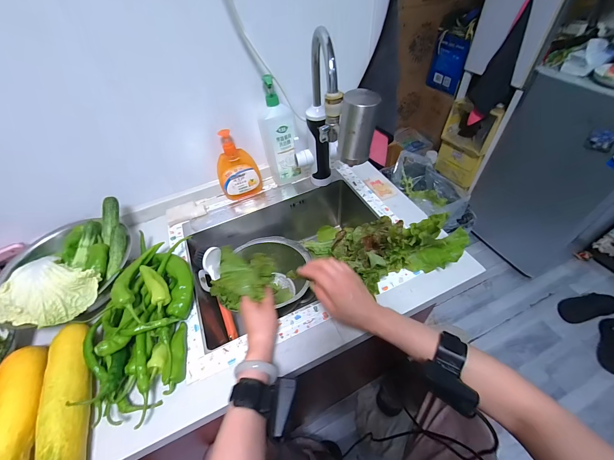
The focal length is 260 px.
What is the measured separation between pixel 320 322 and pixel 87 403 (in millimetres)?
383

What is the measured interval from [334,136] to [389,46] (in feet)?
1.11

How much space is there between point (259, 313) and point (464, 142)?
1295 mm

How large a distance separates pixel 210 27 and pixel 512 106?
1.12 meters

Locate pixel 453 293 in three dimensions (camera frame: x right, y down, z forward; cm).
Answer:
(73.1, 31.9, 131.9)

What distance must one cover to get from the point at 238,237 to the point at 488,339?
1.23 meters

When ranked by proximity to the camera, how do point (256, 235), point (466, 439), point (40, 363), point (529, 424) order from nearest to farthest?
point (529, 424), point (40, 363), point (466, 439), point (256, 235)

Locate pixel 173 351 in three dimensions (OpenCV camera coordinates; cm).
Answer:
(-23.2, 21.2, 45.9)

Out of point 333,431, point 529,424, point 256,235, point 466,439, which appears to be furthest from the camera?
point 333,431

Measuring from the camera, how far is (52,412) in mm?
383

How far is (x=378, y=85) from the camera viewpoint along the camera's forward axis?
0.69 meters

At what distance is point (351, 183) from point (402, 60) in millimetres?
986

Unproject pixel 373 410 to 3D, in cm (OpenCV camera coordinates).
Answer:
(25.6, 69.5, 101.6)

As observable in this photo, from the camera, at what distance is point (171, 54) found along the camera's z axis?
0.59 m

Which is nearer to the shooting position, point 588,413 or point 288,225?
point 288,225

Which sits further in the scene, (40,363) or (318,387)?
(318,387)

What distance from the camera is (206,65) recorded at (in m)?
0.60

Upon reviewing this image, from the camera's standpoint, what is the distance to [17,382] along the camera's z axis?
16.11 inches

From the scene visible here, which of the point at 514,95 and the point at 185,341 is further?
the point at 514,95

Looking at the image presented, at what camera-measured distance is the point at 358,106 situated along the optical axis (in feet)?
1.28

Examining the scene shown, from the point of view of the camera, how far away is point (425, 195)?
2.680 ft

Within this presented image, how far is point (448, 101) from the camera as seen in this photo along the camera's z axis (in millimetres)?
1326

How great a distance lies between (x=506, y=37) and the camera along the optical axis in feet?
3.10
